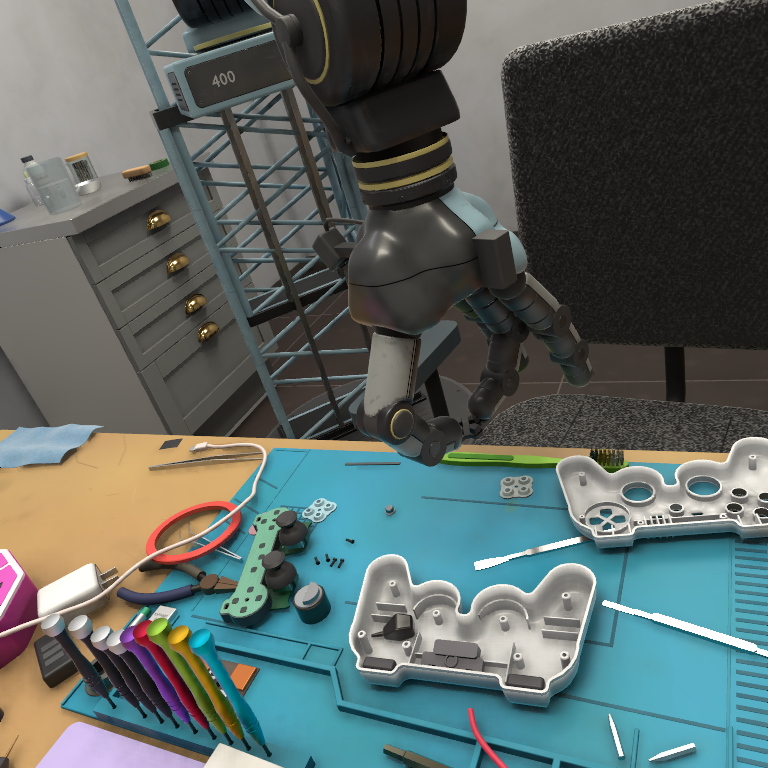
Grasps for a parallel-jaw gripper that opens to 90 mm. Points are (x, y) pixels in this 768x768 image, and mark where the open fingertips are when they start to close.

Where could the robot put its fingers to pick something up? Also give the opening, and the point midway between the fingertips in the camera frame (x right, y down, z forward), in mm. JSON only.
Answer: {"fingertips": [[285, 625], [343, 593]], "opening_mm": 46, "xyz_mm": [-50, 163, 481]}

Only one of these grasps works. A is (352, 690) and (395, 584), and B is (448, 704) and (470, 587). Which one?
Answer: B

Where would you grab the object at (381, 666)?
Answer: [[442, 701], [469, 589]]

